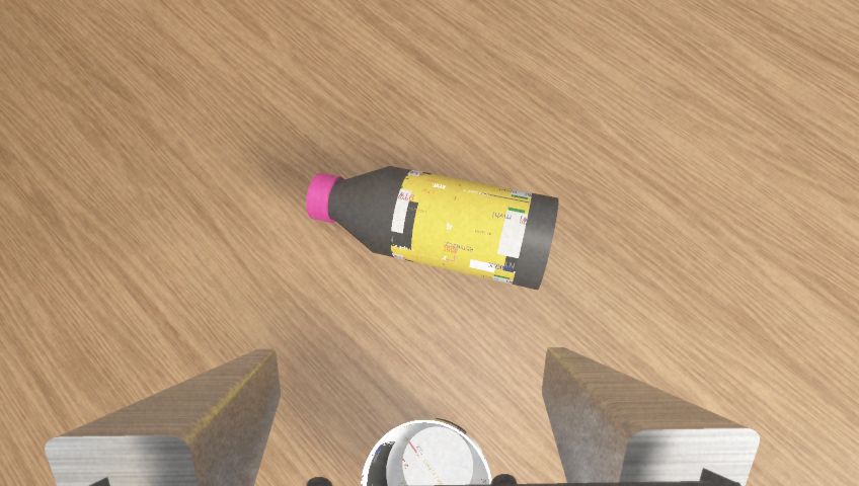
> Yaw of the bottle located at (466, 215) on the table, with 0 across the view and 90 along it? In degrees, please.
14 degrees
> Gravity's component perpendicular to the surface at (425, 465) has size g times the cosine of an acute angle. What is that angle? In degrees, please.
0 degrees
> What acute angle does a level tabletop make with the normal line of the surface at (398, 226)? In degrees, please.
59 degrees
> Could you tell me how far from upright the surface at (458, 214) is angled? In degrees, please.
88 degrees
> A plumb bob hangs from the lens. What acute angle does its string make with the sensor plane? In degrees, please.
74 degrees
